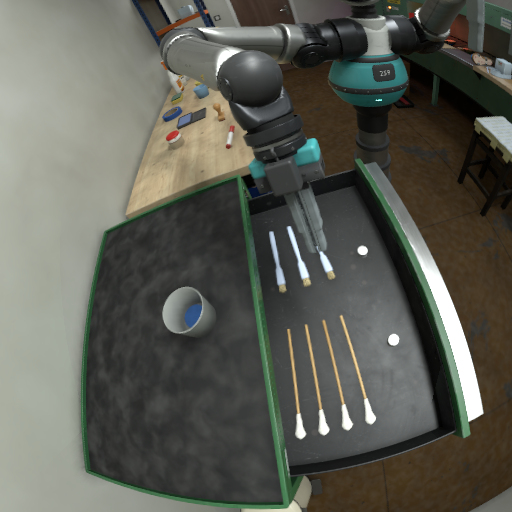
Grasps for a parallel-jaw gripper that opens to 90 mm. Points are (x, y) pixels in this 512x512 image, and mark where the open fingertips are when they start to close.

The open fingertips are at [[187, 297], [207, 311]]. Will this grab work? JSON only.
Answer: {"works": false, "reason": "finger_hits_object"}

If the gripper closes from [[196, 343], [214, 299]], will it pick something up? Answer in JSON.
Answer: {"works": true}

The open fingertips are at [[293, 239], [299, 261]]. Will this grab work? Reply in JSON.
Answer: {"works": false, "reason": "too_narrow"}

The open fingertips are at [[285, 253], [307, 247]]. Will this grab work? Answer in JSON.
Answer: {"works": true}

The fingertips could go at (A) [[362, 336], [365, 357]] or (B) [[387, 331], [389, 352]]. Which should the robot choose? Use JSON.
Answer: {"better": "B", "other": "misses"}

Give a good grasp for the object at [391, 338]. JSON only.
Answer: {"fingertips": [[385, 332], [398, 349]]}

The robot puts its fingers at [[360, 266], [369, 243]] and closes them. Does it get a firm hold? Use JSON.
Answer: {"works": true}

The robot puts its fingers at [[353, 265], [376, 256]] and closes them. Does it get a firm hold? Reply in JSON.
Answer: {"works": false, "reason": "slips"}

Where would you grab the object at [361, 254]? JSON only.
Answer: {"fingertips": [[353, 252], [371, 255]]}

